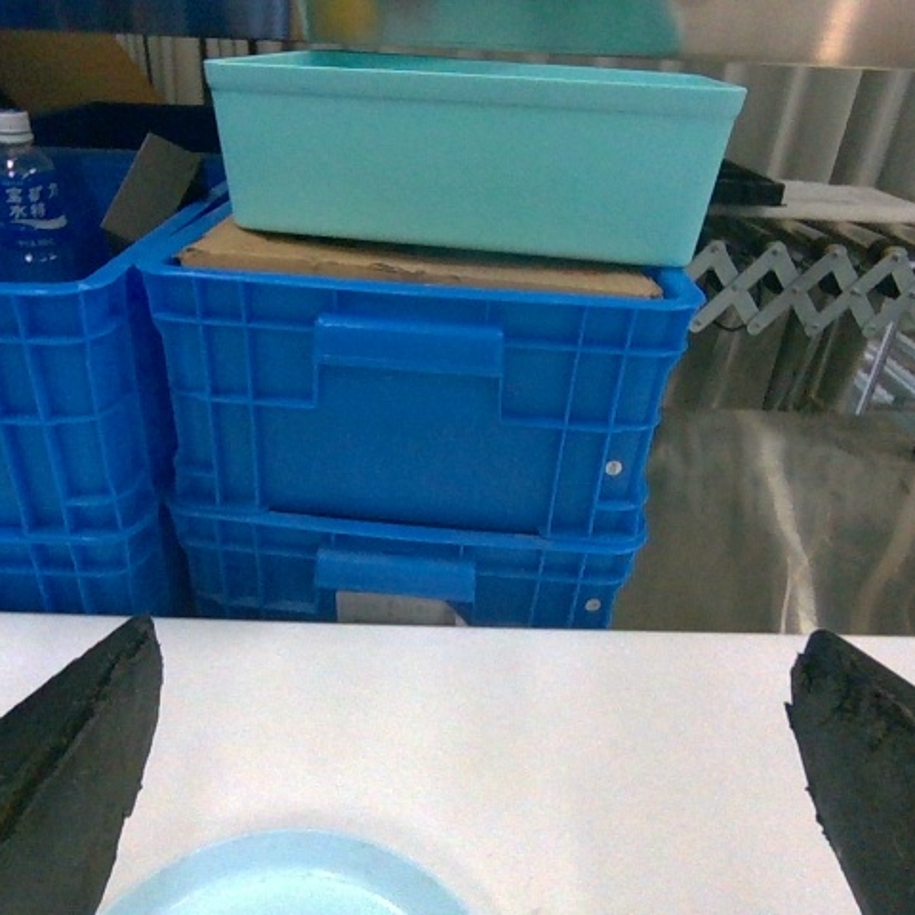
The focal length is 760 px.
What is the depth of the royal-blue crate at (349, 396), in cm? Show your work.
Physical size ~ 28.4 cm
Opposite edges: (173, 393), (659, 404)
Apparent size = sqrt((659 - 173)**2 + (404 - 393)**2) = 486 px
Distance from the camera = focal length * physical size / apparent size = 760 * 28.4 / 486 = 44.4 cm
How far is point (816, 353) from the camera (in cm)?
201.1
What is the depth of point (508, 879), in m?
0.34
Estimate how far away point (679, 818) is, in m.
0.37
